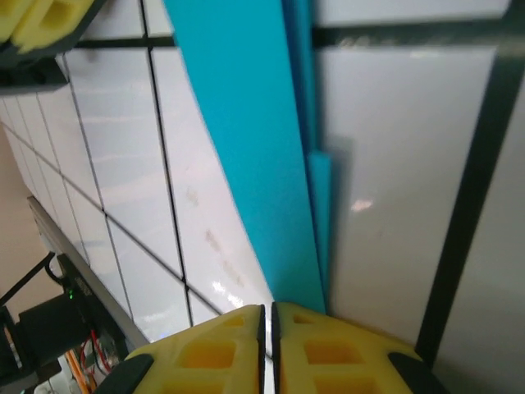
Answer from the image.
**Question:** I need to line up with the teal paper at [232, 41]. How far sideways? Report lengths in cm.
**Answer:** 0.8 left

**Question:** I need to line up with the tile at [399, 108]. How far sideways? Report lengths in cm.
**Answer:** 2.1 right

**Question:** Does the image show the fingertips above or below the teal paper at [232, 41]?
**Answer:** below

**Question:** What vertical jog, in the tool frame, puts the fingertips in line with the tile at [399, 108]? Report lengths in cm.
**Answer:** 6.2 up

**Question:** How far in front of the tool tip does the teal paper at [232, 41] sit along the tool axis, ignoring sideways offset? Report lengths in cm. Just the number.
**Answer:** 0.7

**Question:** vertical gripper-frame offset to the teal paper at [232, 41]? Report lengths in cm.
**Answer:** 7.2 up

